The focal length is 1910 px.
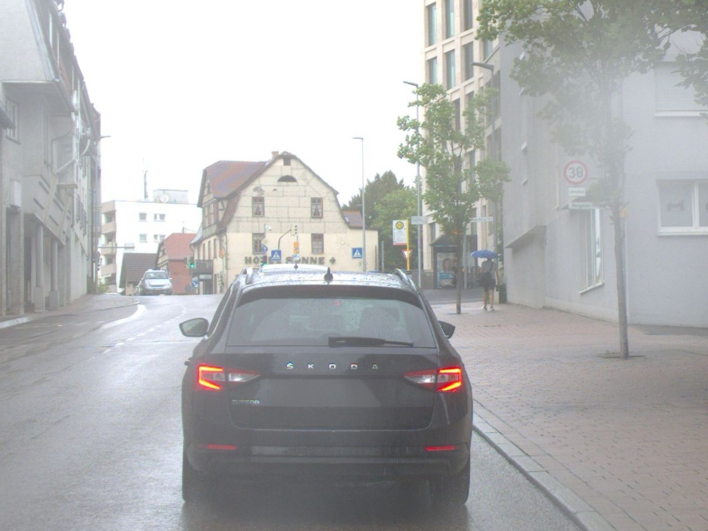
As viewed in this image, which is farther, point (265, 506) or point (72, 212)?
point (72, 212)

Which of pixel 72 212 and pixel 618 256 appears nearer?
pixel 618 256

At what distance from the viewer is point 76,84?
61.8m

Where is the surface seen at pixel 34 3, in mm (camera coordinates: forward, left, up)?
(61458, 10236, 8341)

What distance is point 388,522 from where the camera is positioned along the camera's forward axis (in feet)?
35.1

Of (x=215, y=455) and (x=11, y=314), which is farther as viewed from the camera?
(x=11, y=314)

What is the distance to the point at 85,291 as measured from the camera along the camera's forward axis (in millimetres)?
77445

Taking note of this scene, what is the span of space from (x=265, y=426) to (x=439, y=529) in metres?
1.14

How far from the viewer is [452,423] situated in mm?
10687

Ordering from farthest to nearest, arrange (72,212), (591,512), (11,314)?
1. (72,212)
2. (11,314)
3. (591,512)

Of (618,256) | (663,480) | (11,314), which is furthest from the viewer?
(11,314)

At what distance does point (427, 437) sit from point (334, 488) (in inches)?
23.5

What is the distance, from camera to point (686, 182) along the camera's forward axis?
144ft

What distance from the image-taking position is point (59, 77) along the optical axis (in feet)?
201

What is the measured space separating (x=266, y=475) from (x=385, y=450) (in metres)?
0.68

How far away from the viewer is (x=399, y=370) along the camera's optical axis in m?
10.6

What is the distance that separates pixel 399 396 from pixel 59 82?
173 feet

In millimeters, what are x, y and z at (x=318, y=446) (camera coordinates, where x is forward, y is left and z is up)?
(10563, 196, -996)

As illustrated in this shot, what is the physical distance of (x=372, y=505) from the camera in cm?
1063

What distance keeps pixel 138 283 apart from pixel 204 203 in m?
0.59

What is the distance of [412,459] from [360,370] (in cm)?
58

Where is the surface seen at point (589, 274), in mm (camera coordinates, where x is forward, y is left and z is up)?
(51230, -6348, -241)

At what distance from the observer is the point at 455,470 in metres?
10.7
